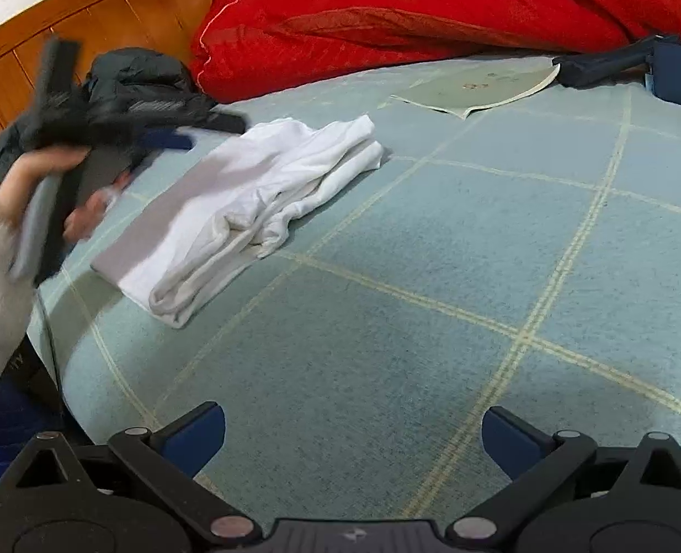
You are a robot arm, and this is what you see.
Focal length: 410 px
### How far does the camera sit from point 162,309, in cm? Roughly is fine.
approximately 26 centimeters

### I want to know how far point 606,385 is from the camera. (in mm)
approximately 146 millimeters

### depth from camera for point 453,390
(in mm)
approximately 171 millimeters

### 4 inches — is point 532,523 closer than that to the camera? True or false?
true

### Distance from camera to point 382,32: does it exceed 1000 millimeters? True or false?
false

